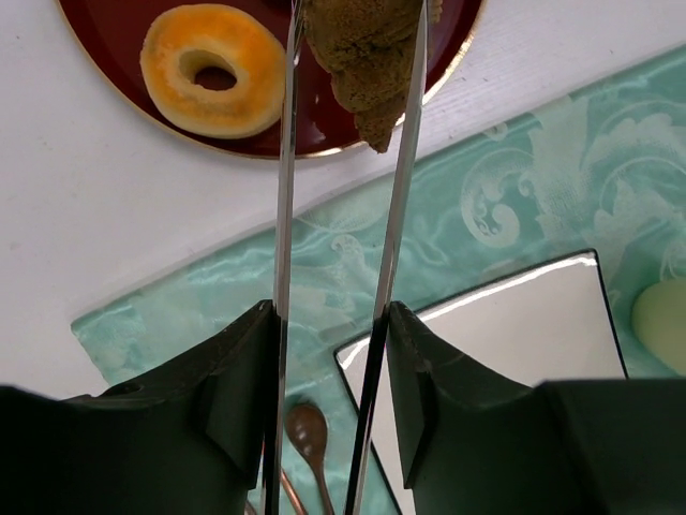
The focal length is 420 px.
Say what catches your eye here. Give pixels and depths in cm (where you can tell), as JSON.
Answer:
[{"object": "red plate", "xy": [113, 43], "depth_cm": 29.3}, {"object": "ring doughnut", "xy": [172, 64]}, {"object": "green mat", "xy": [504, 204], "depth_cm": 32.5}, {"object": "bread", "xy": [370, 54], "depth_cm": 18.7}]

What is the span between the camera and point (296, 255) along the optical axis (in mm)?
317

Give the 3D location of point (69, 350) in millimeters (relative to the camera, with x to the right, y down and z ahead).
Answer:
(-218, 68, 328)

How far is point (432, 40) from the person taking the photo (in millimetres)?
304

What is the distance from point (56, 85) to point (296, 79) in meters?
0.176

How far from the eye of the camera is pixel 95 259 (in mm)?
319

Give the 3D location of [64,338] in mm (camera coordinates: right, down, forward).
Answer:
(-221, 59, 326)

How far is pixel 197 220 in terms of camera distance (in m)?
0.319

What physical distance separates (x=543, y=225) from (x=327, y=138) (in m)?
0.182

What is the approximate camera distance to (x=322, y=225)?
31.4 centimetres

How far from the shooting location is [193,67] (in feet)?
0.917

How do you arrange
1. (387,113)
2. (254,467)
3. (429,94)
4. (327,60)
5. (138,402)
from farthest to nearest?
(429,94) > (387,113) > (327,60) > (254,467) > (138,402)

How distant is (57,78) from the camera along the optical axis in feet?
0.988

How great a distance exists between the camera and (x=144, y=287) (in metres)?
0.316

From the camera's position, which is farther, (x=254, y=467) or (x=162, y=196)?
(x=162, y=196)

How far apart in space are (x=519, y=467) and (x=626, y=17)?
1.288 feet

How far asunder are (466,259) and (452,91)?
0.128 meters

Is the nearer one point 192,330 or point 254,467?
point 254,467
